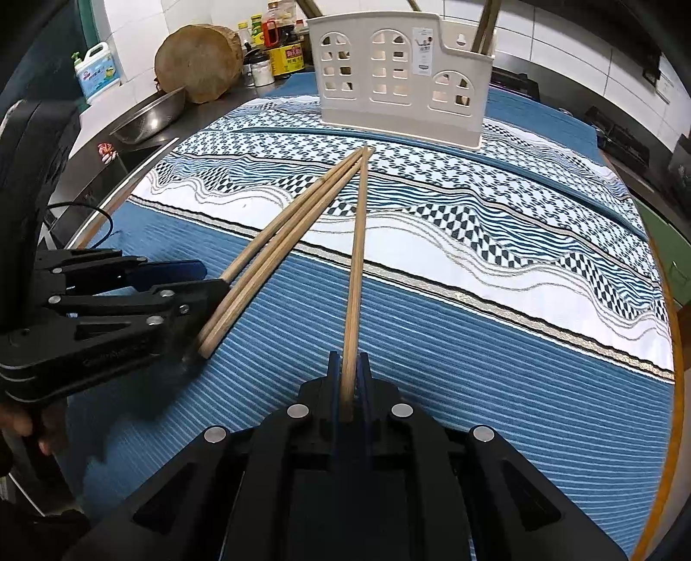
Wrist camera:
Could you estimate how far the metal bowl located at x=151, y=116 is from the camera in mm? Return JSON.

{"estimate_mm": 457}

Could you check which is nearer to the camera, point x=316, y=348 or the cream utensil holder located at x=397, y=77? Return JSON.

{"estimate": "point x=316, y=348"}

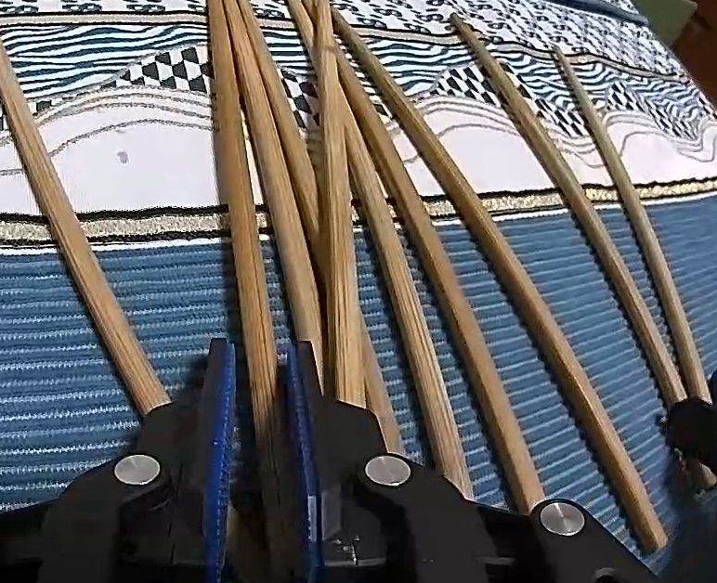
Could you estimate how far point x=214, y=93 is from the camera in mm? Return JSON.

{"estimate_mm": 175}

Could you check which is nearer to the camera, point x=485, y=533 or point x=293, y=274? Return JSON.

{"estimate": "point x=485, y=533"}

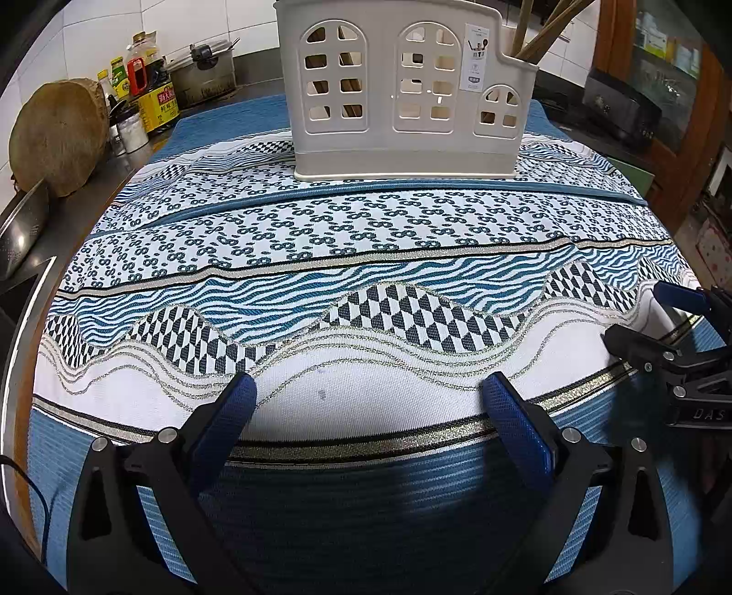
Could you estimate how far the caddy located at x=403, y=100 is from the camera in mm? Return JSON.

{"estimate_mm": 155}

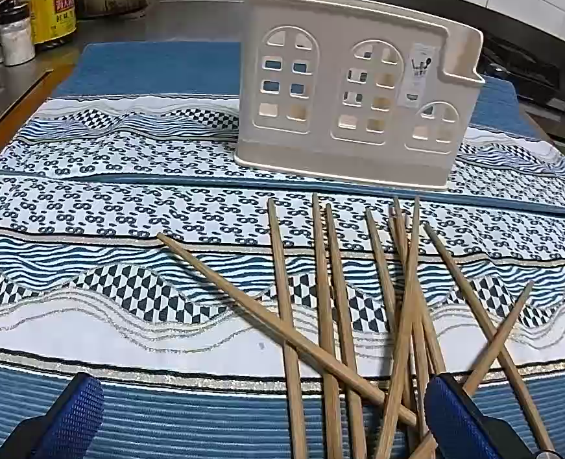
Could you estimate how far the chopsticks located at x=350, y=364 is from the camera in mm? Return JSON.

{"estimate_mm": 211}

